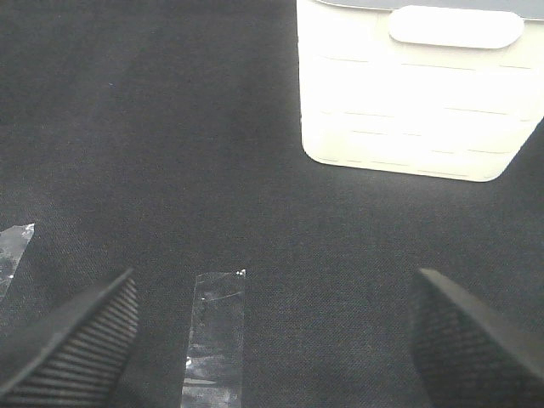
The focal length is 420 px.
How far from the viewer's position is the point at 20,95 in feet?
1.75

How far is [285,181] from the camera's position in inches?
17.55

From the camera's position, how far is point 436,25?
29.6cm

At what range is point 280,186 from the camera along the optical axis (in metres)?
0.44

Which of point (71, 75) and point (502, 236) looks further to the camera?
point (71, 75)

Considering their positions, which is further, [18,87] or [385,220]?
[18,87]

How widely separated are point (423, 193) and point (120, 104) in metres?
0.37

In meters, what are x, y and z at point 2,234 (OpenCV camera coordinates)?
(-0.256, 0.043, 0.408)

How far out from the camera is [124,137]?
488 mm

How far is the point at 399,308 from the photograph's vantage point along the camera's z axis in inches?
14.12

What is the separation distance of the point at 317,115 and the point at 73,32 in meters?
0.42

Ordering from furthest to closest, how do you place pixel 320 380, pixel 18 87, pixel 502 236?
pixel 18 87 > pixel 502 236 > pixel 320 380

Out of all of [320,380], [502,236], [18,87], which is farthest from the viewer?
[18,87]

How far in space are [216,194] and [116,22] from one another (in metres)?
0.37

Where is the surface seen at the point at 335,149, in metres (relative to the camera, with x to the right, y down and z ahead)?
(0.065, -0.041, 0.437)

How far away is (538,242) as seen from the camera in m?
0.40

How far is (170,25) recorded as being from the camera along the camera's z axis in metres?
0.63

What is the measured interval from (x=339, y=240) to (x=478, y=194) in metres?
0.15

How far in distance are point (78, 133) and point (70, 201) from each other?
0.330ft

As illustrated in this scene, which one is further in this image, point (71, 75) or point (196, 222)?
point (71, 75)

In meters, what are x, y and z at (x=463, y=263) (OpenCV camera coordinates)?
(0.172, 0.067, 0.384)

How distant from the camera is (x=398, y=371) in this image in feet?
1.07

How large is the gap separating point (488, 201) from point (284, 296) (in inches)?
9.00
